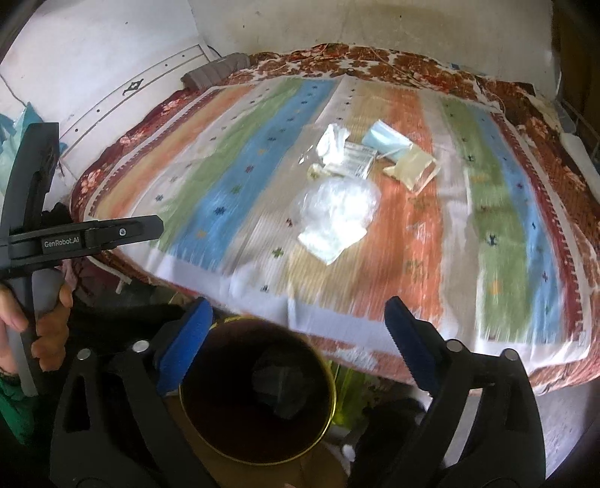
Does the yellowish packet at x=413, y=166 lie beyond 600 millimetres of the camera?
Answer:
No
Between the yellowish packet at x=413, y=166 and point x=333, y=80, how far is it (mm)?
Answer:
615
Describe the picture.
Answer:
Crumpled plastic and wrappers lie on a colourful striped cloth over a floral cover, with an open round bin below, gripper jaws in the foreground and a hand holding a black device at the left.
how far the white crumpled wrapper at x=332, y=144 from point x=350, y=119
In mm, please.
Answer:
203
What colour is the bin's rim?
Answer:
Yellow-gold
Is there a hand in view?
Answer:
Yes, at the left edge.
